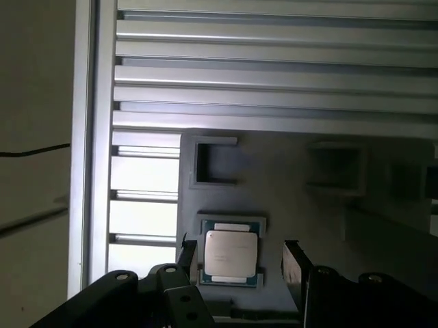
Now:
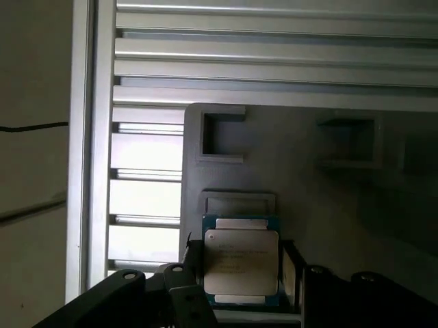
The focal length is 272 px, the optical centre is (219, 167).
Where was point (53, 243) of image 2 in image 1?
[53, 246]
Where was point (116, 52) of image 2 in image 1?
[116, 78]
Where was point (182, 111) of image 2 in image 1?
[178, 135]
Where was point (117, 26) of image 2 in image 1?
[116, 54]
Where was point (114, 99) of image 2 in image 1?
[114, 123]
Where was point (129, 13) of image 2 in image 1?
[128, 41]
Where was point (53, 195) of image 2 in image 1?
[52, 199]
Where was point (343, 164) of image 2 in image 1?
[330, 191]
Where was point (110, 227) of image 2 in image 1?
[110, 245]
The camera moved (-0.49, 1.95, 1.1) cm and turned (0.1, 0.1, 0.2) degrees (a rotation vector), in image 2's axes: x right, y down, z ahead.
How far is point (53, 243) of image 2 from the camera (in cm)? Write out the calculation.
Match in image 1: (53, 246)
Lens distortion: small
Without the rotation = (53, 246) rotated by (-0.1, -0.1, -0.2) degrees = (53, 247)
Shift in y = 247 - 243 = 4 px, too small to triangulate
Depth by eye ~ 108.4 cm
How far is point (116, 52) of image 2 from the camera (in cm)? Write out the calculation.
Match in image 1: (116, 78)
Lens distortion: small
Without the rotation = (116, 78) rotated by (-0.1, -0.1, -0.2) degrees = (115, 79)
Shift in y = 79 - 52 = 27 px
Pixels from centre = 79 - 167 = -88 px
Depth = (focal length * move down - pixels from centre * move ahead) / shift = (272 * 1.95 - (-88) * 1.1) / 27 = (530.4 - (-96.8)) / 27 = 627.2 / 27 = 23.2 cm
